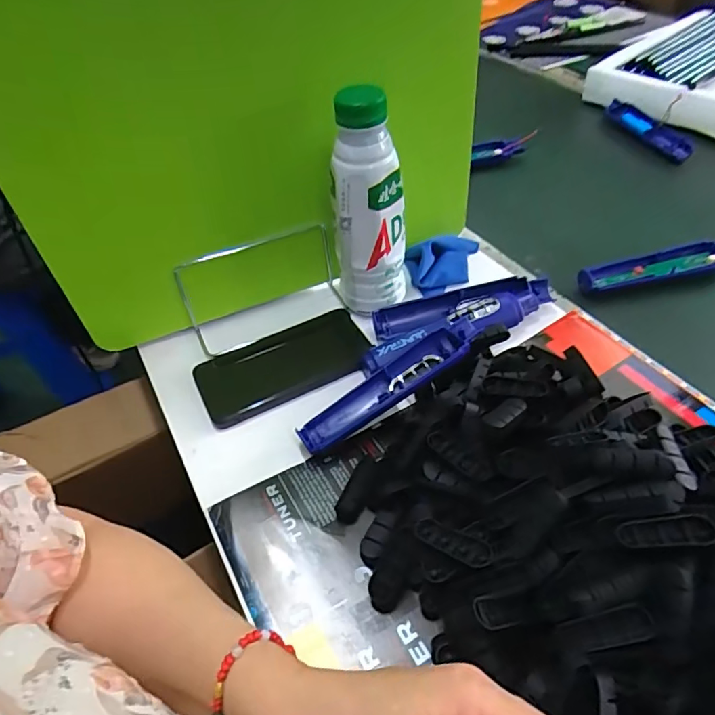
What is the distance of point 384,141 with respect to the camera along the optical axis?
1.354ft

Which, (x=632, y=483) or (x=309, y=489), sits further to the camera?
(x=309, y=489)

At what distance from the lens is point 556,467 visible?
319mm

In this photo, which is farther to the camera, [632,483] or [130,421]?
[130,421]

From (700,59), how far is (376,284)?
79.9 cm

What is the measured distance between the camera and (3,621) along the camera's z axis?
204mm

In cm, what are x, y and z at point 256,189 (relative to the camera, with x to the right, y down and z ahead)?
(-9.2, -15.3, 46.6)

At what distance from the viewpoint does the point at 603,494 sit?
11.67 inches

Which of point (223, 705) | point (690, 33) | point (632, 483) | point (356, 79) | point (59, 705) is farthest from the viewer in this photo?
point (690, 33)

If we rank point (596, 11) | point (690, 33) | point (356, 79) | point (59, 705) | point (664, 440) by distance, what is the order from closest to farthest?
point (59, 705)
point (664, 440)
point (356, 79)
point (690, 33)
point (596, 11)

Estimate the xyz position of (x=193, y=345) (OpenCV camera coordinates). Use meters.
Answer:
(-0.158, -0.011, 0.493)

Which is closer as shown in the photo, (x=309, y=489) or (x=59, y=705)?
(x=59, y=705)

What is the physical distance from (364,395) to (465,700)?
24.6 centimetres

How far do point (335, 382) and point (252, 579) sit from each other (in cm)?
18.0

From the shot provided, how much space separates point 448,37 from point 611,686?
468mm

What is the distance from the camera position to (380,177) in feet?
1.359

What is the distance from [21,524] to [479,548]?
0.258 metres

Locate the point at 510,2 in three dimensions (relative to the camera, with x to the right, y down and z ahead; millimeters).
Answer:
(424, -986, 1420)

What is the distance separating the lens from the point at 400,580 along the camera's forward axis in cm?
32.1

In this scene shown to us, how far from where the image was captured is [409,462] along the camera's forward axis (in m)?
0.347

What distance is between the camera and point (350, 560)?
1.126 feet

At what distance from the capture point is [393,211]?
0.444 meters

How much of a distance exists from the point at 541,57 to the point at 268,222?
2.771ft
